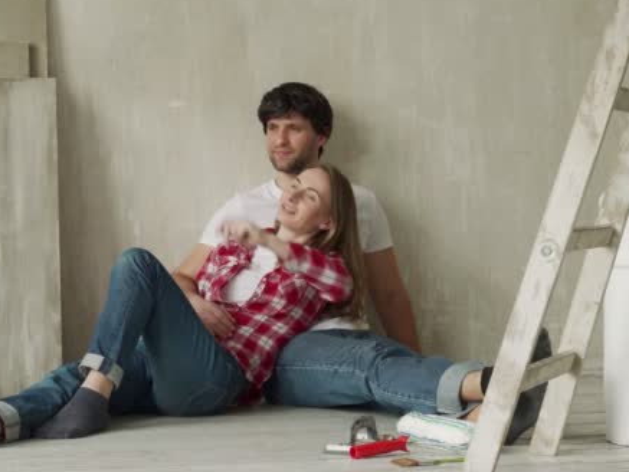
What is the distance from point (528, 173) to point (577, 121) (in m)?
1.69

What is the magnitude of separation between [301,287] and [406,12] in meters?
1.15

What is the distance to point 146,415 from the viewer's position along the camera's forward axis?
3.01 m

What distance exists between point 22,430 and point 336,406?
0.95m

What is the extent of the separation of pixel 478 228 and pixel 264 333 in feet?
3.30

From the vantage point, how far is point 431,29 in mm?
3641

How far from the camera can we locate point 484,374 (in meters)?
2.51

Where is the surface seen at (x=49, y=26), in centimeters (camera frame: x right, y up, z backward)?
(-89, 70, -347)

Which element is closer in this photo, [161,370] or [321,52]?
[161,370]

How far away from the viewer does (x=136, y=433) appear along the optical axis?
271 centimetres

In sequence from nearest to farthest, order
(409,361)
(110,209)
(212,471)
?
(212,471)
(409,361)
(110,209)

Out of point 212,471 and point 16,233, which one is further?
point 16,233

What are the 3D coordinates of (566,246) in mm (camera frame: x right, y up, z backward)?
(500, -21, -2018)

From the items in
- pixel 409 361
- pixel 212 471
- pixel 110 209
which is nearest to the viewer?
pixel 212 471

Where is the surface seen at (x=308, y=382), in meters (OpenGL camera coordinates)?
(-0.02, -0.43, -3.04)

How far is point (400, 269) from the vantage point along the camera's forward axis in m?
3.67

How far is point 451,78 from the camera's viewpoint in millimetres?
3660

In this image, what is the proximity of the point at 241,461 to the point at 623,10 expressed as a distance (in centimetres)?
129

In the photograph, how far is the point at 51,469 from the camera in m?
2.29

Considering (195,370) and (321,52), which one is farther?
(321,52)

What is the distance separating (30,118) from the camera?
3321 millimetres

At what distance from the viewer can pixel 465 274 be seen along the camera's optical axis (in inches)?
145

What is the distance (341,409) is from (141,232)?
0.97 metres
